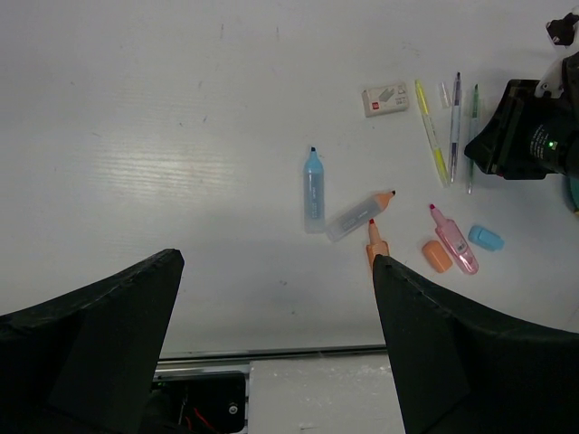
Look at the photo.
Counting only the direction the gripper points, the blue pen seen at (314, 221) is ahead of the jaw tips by 19 cm.
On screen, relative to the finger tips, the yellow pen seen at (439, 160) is higher.
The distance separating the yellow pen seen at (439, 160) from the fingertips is 39 cm.
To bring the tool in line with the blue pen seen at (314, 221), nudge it right.
